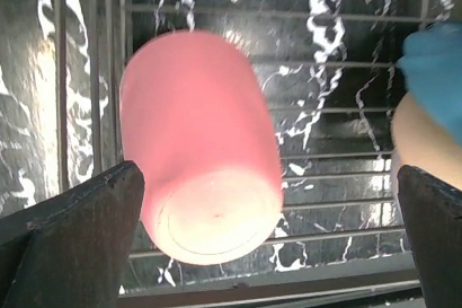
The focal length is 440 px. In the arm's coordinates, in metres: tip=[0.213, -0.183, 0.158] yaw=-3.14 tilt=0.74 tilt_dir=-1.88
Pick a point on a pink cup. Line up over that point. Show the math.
Pink cup: pixel (203, 154)
Going straight down, the gripper lands at: (262, 164)
Gap right in the image: about -0.021 m
Gap up in the image: about 0.004 m
Image right, in the arm's axes = (cos(yaw), sin(yaw)) = (cos(-3.14), sin(-3.14)) = (-1.000, -0.002)
Image up, in the arm's axes = (-sin(yaw), cos(yaw)) = (0.002, -1.000)
Move = gap right * image right + gap up * image up = -0.021 * (-1.000, -0.002) + 0.004 * (0.002, -1.000) = (0.021, -0.004) m
Target = tip + move = (0.213, -0.183) + (0.021, -0.004) = (0.234, -0.187) m
Length of the move = sqrt(0.021^2 + (-0.004)^2) = 0.021 m
Already lined up (within 0.02 m)? 0.021 >= 0.02, so no
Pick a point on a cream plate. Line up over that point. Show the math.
Cream plate: pixel (445, 166)
Going straight down, the gripper lands at: (262, 164)
Gap right in the image: about 0.097 m
Gap up in the image: about -0.013 m
Image right, in the arm's axes = (cos(yaw), sin(yaw)) = (cos(-3.14), sin(-3.14)) = (-1.000, -0.002)
Image up, in the arm's axes = (-sin(yaw), cos(yaw)) = (0.002, -1.000)
Move = gap right * image right + gap up * image up = 0.097 * (-1.000, -0.002) + (-0.013) * (0.002, -1.000) = (-0.097, 0.013) m
Target = tip + move = (0.213, -0.183) + (-0.097, 0.013) = (0.116, -0.170) m
Length of the move = sqrt((-0.097)^2 + 0.013^2) = 0.098 m
Already lined up (within 0.02 m)? 0.098 >= 0.02, so no
